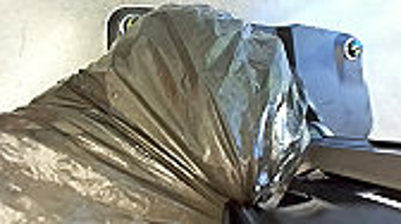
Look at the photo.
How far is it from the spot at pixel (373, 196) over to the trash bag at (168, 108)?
7.8 inches
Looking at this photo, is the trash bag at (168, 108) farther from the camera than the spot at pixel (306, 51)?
no
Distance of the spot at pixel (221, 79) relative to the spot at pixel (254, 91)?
0.9 inches
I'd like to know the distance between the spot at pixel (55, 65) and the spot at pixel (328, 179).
29.2 inches
